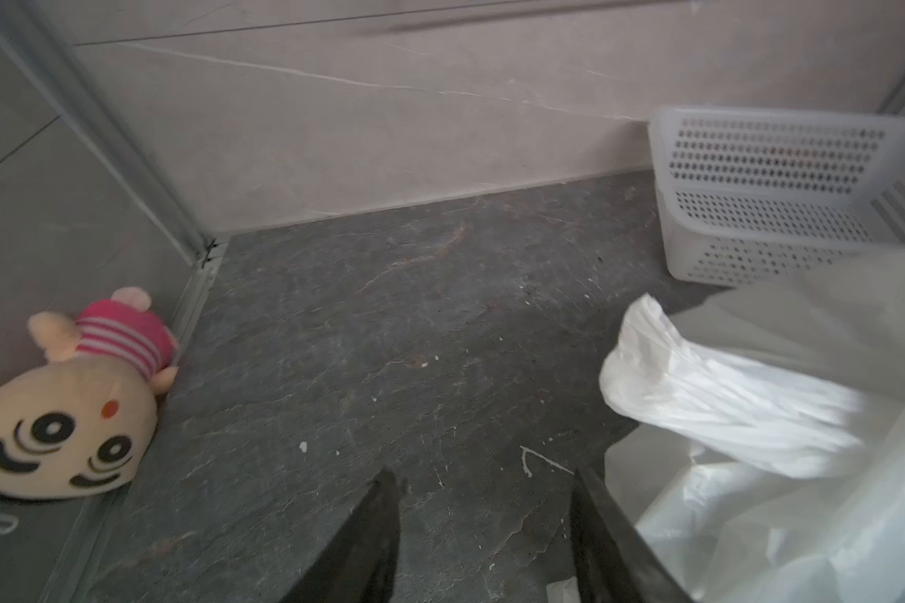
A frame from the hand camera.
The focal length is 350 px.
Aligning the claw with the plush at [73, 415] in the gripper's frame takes 13 inches to the left and 5 inches down.
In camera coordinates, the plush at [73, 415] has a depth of 11 inches.
